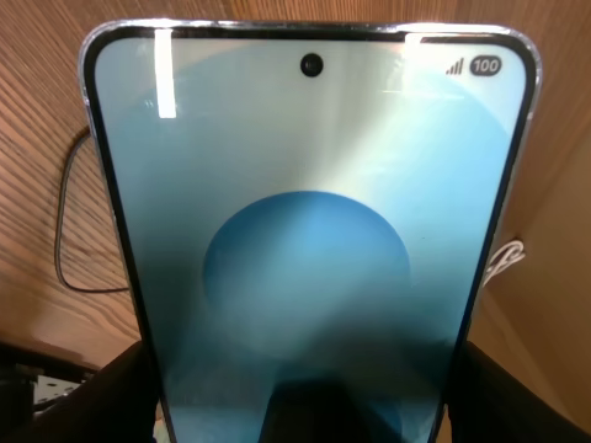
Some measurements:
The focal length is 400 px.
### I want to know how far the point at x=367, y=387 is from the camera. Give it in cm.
8.8 cm.

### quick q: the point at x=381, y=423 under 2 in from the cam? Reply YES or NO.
NO.

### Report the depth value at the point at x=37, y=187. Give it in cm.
28.5 cm.

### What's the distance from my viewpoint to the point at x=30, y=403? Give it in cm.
45.4 cm.

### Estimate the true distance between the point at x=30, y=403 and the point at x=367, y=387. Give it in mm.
512 mm.

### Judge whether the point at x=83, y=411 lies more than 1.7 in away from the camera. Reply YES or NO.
YES.

